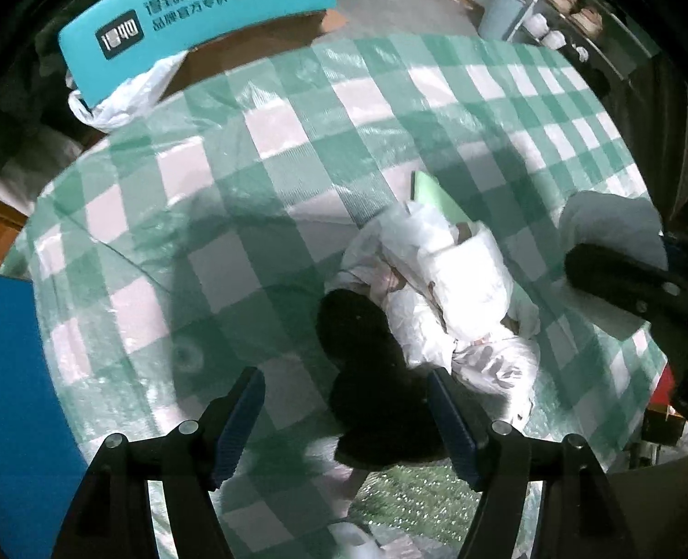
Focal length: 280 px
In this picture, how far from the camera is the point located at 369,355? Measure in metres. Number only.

0.116

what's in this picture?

a gripper is over a round table with a green and white checked cover, with a pile of crumpled white tissues or plastic, a dark fuzzy item and a sparkly green piece on it.

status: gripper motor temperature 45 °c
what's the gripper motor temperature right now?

the gripper motor is at 45 °c.

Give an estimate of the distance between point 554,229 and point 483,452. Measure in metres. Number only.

0.186

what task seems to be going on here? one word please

tidying

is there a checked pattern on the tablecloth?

yes, the tablecloth has a checked pattern.

